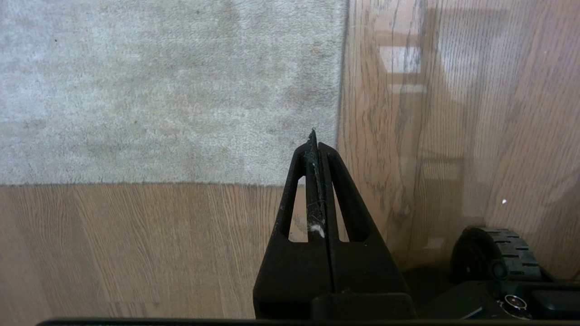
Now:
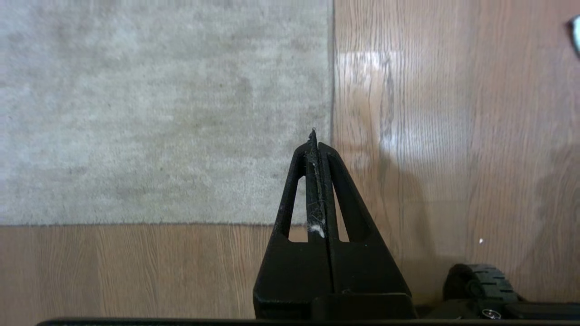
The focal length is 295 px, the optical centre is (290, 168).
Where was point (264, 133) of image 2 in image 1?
[257, 77]
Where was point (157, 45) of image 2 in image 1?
out of view
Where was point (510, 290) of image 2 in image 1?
[533, 263]
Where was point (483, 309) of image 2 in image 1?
[506, 294]
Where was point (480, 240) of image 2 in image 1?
[503, 200]
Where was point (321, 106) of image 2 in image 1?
[330, 42]
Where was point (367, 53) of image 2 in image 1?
out of view
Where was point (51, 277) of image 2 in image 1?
[36, 236]
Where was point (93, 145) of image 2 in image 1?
[47, 92]
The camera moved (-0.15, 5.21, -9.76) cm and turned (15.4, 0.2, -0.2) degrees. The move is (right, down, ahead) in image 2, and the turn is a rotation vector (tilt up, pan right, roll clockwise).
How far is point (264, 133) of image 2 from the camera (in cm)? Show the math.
Match in image 1: (257, 77)
Lens distortion: small
With the camera's turn undone = (257, 77) rotated by (-15.4, -0.2, 0.2) degrees = (258, 159)
Parallax in y = 159 - 133 = 26 px
Pixels from centre = 159 - 168 = -9 px
Depth = (focal length · move down - pixels from centre · move ahead) / parallax = (295 · 5.21 - (-9) · (-9.76)) / 26 = (1536.95 - 87.84) / 26 = 1449.11 / 26 = 55.7 cm
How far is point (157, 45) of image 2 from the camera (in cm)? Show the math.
Match in image 1: out of view, so can't triangulate
Estimated depth ≈ 56.6 cm
